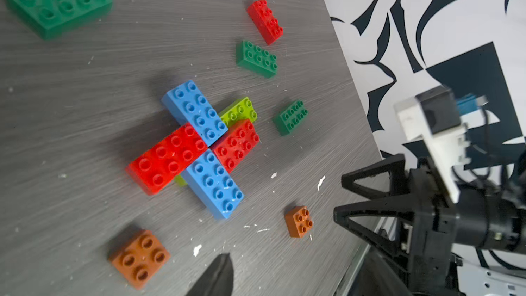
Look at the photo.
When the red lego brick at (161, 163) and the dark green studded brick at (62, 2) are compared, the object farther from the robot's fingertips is the dark green studded brick.
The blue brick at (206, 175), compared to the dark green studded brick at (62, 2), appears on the right side in the image.
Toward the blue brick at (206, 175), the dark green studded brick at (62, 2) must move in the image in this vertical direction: down.
